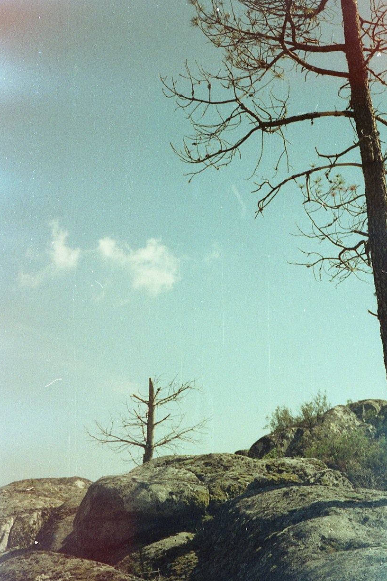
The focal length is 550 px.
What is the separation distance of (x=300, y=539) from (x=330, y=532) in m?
0.28

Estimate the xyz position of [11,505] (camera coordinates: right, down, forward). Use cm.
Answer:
(-352, 415, 1069)

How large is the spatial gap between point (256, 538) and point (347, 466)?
222 inches

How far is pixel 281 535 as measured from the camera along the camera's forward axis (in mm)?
5313

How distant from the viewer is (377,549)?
4.45m

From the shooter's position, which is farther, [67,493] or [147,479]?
[67,493]

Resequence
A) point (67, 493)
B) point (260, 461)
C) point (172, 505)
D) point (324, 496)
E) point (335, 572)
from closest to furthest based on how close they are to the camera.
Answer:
point (335, 572) → point (324, 496) → point (172, 505) → point (260, 461) → point (67, 493)

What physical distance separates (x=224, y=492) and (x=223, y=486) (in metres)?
0.10

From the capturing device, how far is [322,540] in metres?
4.86

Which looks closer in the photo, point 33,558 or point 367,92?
point 33,558

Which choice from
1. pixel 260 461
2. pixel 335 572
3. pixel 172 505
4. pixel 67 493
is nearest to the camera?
pixel 335 572

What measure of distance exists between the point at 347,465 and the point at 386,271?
482cm

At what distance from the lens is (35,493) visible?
11.4 metres

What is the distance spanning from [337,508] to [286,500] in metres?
0.87

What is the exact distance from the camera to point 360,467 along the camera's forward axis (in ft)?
34.4

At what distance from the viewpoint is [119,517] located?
292 inches

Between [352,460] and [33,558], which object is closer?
[33,558]

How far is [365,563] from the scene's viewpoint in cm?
418

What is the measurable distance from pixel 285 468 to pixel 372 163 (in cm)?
483

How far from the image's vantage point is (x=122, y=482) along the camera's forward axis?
25.7 ft

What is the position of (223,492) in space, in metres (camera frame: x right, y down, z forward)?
(0.43, 2.89, 7.87)

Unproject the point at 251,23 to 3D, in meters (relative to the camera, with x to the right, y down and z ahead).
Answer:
(0.93, -4.27, 8.72)

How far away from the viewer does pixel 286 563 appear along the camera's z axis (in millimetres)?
4759
